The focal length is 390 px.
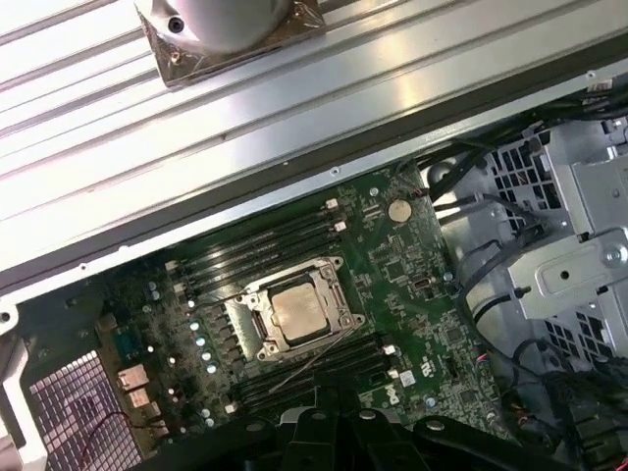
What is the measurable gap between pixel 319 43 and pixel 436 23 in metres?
0.11

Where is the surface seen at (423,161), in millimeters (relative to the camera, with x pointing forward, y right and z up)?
(364, 103, 74)

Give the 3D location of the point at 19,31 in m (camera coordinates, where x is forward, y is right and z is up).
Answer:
(0.367, -0.282, 0.199)

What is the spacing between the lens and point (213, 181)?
376 millimetres

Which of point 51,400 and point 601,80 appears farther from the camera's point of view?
point 51,400

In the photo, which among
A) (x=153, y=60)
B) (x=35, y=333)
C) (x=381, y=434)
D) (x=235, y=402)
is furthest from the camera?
(x=153, y=60)

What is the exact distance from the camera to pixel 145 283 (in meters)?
0.35

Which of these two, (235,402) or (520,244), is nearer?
(520,244)

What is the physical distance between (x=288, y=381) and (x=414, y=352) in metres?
0.12

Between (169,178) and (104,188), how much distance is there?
64mm

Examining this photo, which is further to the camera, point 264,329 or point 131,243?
point 264,329

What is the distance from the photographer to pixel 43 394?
25.1cm

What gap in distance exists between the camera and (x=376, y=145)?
19.9cm

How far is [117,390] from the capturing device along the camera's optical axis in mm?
321

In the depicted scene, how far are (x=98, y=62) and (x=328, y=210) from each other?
26.5 cm

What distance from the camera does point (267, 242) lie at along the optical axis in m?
0.35

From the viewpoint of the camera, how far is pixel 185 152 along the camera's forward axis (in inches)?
14.76

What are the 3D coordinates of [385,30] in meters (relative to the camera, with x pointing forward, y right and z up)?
(0.368, 0.068, 0.200)

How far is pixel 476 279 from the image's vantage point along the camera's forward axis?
0.30 meters

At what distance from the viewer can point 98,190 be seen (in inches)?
14.77

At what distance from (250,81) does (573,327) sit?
35.8 cm

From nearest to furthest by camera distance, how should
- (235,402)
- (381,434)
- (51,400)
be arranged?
(381,434), (51,400), (235,402)

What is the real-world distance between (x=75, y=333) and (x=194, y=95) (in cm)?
23.3
